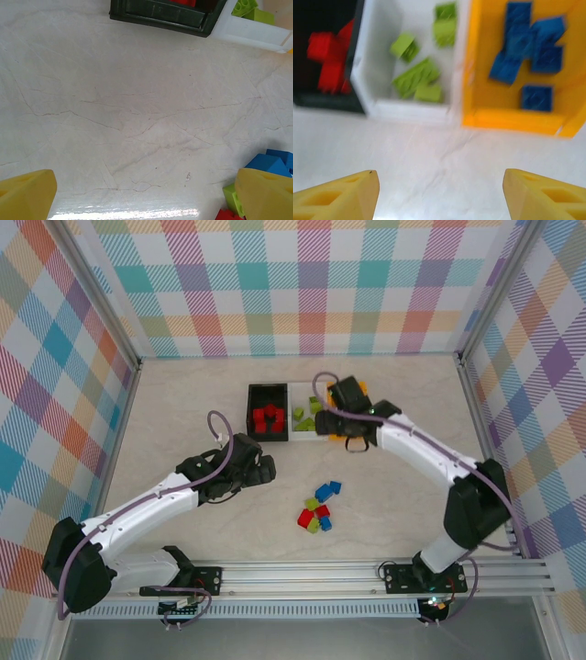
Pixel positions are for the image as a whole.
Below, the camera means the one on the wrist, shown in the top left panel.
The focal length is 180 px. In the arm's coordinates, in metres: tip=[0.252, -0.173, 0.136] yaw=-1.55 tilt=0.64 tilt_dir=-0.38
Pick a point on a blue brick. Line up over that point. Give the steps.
Blue brick: at (267, 162)
Spot straight below the gripper: (116, 154)
Gap right in the image: about 0.191 m
Gap up in the image: about -0.016 m
Image right, in the arm's axes = (cos(yaw), sin(yaw)) = (cos(-1.55), sin(-1.55)) = (0.021, -1.000)
Image up, in the arm's axes = (-sin(yaw), cos(yaw)) = (1.000, 0.021)
Move = gap right * image right + gap up * image up = 0.191 * (0.021, -1.000) + (-0.016) * (1.000, 0.021) = (-0.012, -0.191) m
New position = tip + move = (0.252, -0.173) + (-0.012, -0.191) = (0.240, -0.364) m
Distance to move = sqrt((-0.012)^2 + (-0.191)^2) = 0.191 m
Lined up before moving (within 0.02 m)? 0.191 >= 0.02, so no
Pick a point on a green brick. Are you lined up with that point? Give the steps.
Green brick: at (233, 197)
Spot straight below the gripper: (116, 154)
Gap right in the image: about 0.142 m
Gap up in the image: about -0.056 m
Image right, in the arm's axes = (cos(yaw), sin(yaw)) = (cos(-1.55), sin(-1.55)) = (0.021, -1.000)
Image up, in the arm's axes = (-sin(yaw), cos(yaw)) = (1.000, 0.021)
Move = gap right * image right + gap up * image up = 0.142 * (0.021, -1.000) + (-0.056) * (1.000, 0.021) = (-0.053, -0.143) m
New position = tip + move = (0.252, -0.173) + (-0.053, -0.143) = (0.199, -0.316) m
Distance to move = sqrt((-0.053)^2 + (-0.143)^2) = 0.153 m
Lined up (within 0.02 m)? 0.153 >= 0.02, so no
